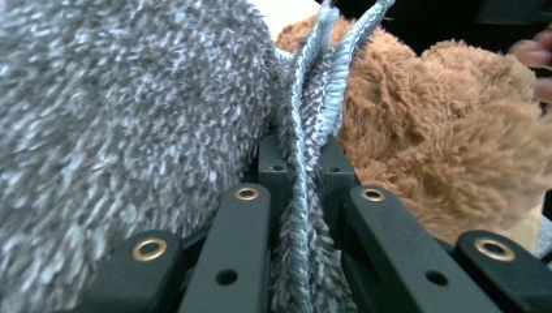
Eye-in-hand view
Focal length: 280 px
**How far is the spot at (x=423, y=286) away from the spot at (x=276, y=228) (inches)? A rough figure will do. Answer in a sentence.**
The segment joining the spot at (x=423, y=286) and the spot at (x=276, y=228) has a length of 2 in.

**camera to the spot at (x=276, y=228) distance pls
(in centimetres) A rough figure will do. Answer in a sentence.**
The camera sees the spot at (x=276, y=228) at a depth of 9 cm.

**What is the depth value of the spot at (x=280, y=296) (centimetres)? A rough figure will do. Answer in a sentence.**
Along the camera's viewing axis, the spot at (x=280, y=296) is 8 cm out.

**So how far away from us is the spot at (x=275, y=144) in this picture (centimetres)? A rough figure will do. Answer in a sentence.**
The depth of the spot at (x=275, y=144) is 11 cm.

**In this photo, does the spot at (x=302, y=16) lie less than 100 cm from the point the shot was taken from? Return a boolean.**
True

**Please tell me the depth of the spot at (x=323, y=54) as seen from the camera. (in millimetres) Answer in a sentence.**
The distance between the lens and the spot at (x=323, y=54) is 128 mm.

